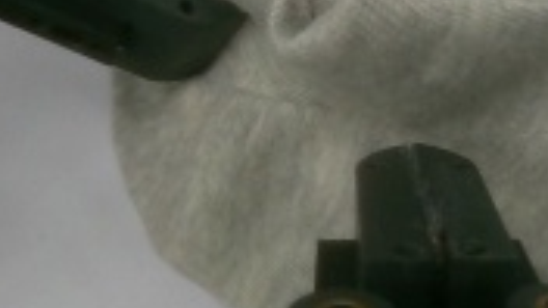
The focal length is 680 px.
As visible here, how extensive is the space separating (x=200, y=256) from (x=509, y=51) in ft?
0.264

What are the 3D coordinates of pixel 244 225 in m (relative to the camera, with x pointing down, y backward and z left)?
(0.013, -0.129, 0.005)

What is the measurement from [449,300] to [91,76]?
14.3 cm

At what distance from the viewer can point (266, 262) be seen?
125mm

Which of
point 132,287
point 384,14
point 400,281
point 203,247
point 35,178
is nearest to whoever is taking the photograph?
point 400,281

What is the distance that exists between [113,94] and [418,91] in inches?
3.68

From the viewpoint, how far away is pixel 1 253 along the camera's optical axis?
7.58 inches

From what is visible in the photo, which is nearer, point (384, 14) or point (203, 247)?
point (384, 14)

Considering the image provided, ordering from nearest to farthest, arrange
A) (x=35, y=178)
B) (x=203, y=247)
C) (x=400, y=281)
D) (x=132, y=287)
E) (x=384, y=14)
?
(x=400, y=281)
(x=384, y=14)
(x=203, y=247)
(x=132, y=287)
(x=35, y=178)

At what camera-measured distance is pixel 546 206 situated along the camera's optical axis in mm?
93

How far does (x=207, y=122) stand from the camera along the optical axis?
136 mm

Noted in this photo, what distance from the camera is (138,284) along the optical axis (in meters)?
0.165

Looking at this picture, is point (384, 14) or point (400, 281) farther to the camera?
point (384, 14)

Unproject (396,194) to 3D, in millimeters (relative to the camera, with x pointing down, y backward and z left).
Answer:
(5, -82, -15)

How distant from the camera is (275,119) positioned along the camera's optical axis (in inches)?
4.83

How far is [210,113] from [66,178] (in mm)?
68

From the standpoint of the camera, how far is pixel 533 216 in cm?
9.5

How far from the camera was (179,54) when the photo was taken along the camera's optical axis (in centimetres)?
11.8

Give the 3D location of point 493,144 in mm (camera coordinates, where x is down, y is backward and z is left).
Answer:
(-1, -99, -33)

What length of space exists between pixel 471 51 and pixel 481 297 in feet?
0.133

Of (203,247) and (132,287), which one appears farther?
(132,287)

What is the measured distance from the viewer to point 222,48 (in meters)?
0.123

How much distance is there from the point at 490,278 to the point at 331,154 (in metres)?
0.051
